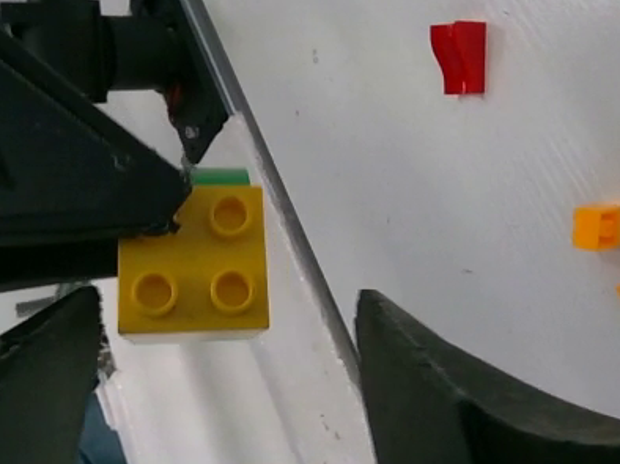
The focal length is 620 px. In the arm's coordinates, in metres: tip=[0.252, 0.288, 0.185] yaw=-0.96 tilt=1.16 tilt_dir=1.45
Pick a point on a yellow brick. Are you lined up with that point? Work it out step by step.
Yellow brick: pixel (199, 277)
Where the gripper would land if lowered straight down: (617, 224)
Gap right in the image ≈ 0.014 m (measured parallel to the ground, though from here the point appears left of the landing spot)
Gap up in the image ≈ 0.012 m (measured parallel to the ground, though from here the point appears below the landing spot)
Image right, in the arm's axes = (cos(yaw), sin(yaw)) = (cos(-0.96), sin(-0.96)) = (0.574, -0.819)
Image up, in the arm's axes = (-sin(yaw), cos(yaw)) = (0.819, 0.574)
Move = gap right × image right + gap up × image up = 0.014 × (0.574, -0.819) + 0.012 × (0.819, 0.574) = (0.018, -0.005) m
New position = tip + move = (0.252, 0.288) + (0.018, -0.005) = (0.270, 0.283) m
Length of the move = √(0.018² + (-0.005)²) = 0.019 m
Lined up (within 0.02 m)? 0.019 < 0.02, so yes
